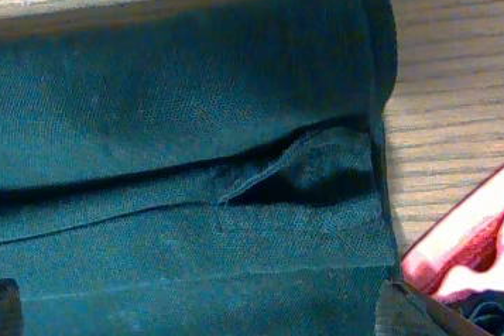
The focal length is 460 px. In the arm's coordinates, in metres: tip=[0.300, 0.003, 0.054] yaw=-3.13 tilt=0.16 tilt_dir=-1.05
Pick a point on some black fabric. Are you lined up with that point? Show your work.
Black fabric: at (136, 168)
Going straight down, the gripper lands at: (210, 201)
Error right in the image ~ -0.025 m
Error up in the image ~ 0.010 m
Image right, in the arm's axes = (cos(yaw), sin(yaw)) = (cos(-3.13), sin(-3.13)) = (-1.000, -0.012)
Image up, in the arm's axes = (-sin(yaw), cos(yaw)) = (0.012, -1.000)
Move = error right * image right + error up * image up = -0.025 * (-1.000, -0.012) + 0.010 * (0.012, -1.000) = (0.025, -0.010) m
New position = tip + move = (0.300, 0.003) + (0.025, -0.010) = (0.325, -0.007) m
Distance to move = sqrt(0.025**2 + (-0.010)**2) = 0.027 m
Lined up (within 0.02 m)? 0.027 >= 0.02, so no
